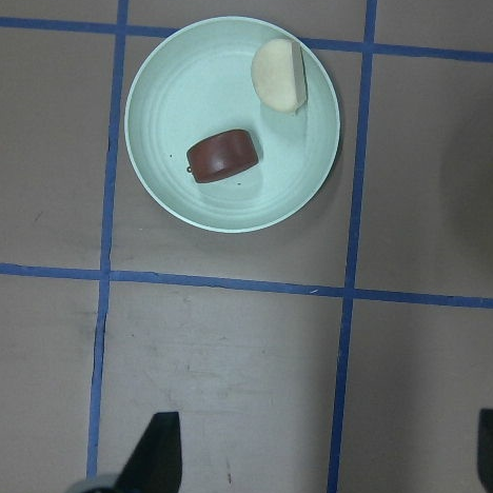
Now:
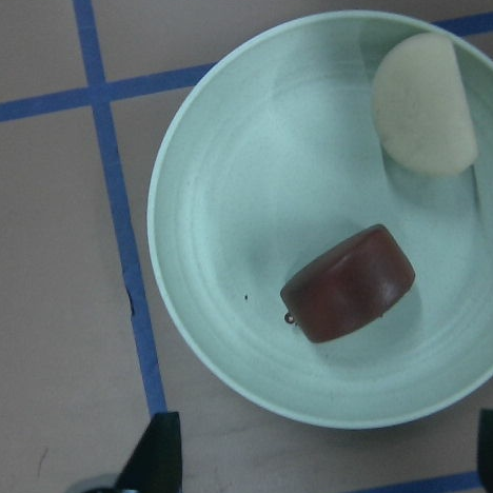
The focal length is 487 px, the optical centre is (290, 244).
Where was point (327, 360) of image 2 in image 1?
[205, 200]
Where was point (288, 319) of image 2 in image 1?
[188, 170]
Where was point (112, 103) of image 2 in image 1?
[126, 36]
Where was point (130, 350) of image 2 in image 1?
[101, 169]
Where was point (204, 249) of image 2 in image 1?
[155, 123]
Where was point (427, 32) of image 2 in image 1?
[291, 39]
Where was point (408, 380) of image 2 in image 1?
[244, 219]
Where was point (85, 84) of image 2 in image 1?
[115, 23]
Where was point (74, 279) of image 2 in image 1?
[82, 123]
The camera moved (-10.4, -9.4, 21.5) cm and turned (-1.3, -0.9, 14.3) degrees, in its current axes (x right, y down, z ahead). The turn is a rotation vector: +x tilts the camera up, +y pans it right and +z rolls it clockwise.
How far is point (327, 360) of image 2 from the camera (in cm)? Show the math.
Same point in image 1: (205, 200)
Lens distortion: small
Without the rotation = (205, 200) rotated by (1.3, 0.9, -14.3) degrees = (203, 211)
Shift in y = 211 - 360 = -149 px
Pixels from centre = 211 - 244 = -33 px
Depth = (focal length * move down - pixels from centre * move ahead) / shift = (487 * (-9.4) - (-33) * 21.5) / (-149) = (-4577.8 - (-709.5)) / (-149) = -3868.3 / (-149) = 26.0 cm
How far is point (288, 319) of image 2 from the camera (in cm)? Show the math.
Same point in image 1: (188, 170)
Lens distortion: small
Without the rotation = (188, 170) rotated by (1.3, 0.9, -14.3) degrees = (179, 186)
Shift in y = 186 - 319 = -133 px
Pixels from centre = 186 - 244 = -58 px
Depth = (focal length * move down - pixels from centre * move ahead) / shift = (487 * (-9.4) - (-58) * 21.5) / (-133) = (-4577.8 - (-1247)) / (-133) = -3330.8 / (-133) = 25.0 cm
